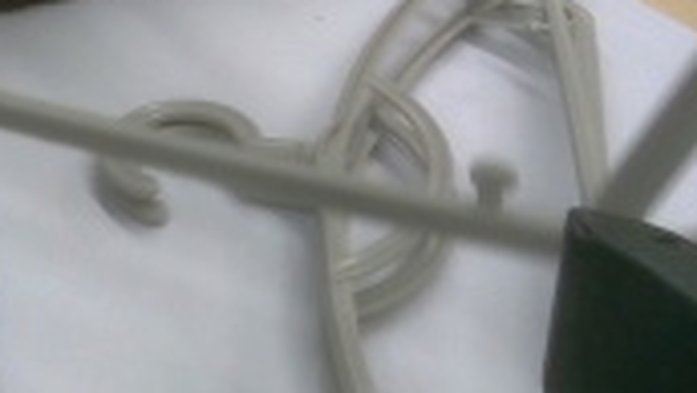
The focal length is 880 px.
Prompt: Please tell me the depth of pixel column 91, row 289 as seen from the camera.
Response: 29.8 centimetres.

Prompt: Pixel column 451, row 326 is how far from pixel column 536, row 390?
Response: 3.5 centimetres.

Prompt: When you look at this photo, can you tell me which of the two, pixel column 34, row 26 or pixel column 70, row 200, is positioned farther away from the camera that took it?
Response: Pixel column 34, row 26.

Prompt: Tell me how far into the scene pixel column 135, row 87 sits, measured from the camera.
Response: 38.4 centimetres.

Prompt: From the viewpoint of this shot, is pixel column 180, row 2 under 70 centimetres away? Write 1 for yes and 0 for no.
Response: 1

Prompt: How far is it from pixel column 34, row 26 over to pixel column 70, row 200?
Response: 12.3 centimetres.

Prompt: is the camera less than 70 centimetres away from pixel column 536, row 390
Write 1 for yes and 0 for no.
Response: 1

